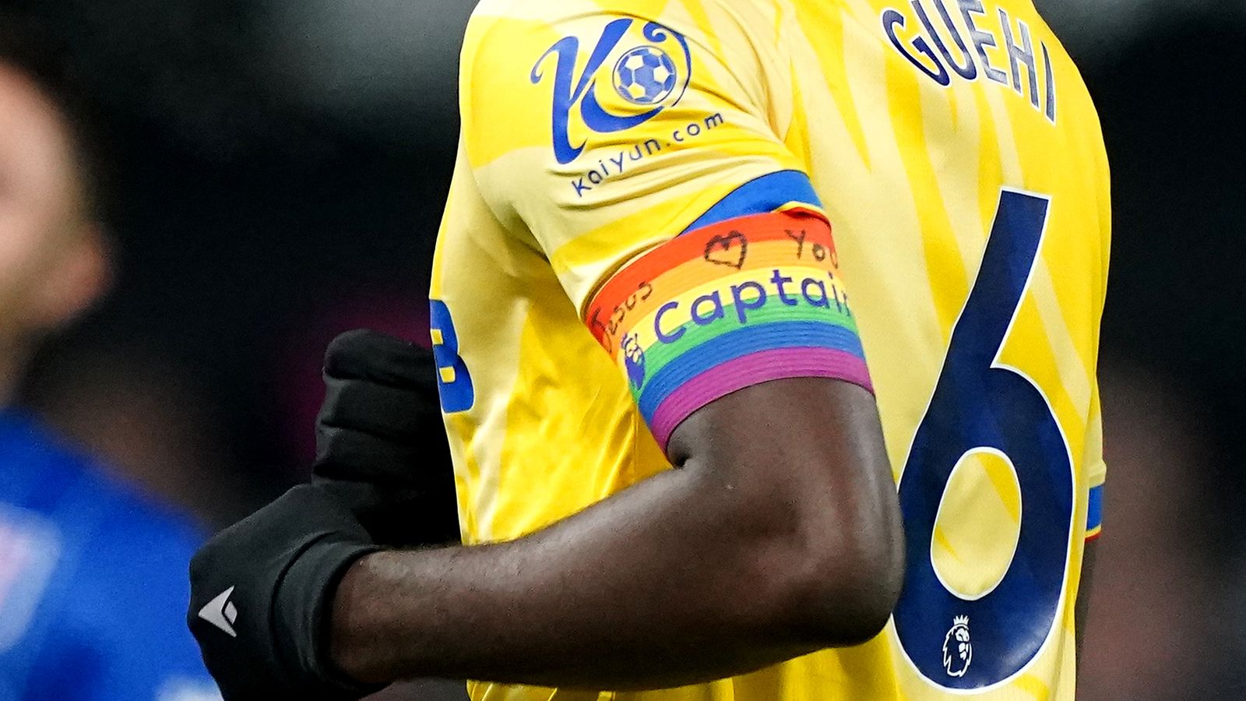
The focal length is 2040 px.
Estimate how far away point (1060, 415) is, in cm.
106.9
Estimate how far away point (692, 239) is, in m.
0.850
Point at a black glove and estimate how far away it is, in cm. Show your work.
Position in the image: (386, 439)
Edge pixels: (359, 329), (414, 544)
Size in the image = √((414 - 359)² + (544 - 329)²) = 222 px
Actual size ≈ 12.3 cm
Depth = focal length × actual size / size in the image = 2040 × 12.3 / 222 = 113.0 cm
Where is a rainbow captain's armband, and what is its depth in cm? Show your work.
Position in the image: (729, 313)
Edge pixels: (602, 346), (841, 283)
Size in the image = √((841 - 602)² + (346 - 283)²) = 247 px
Actual size ≈ 10.3 cm
Depth = focal length × actual size / size in the image = 2040 × 10.3 / 247 = 85.1 cm
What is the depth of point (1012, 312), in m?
1.028
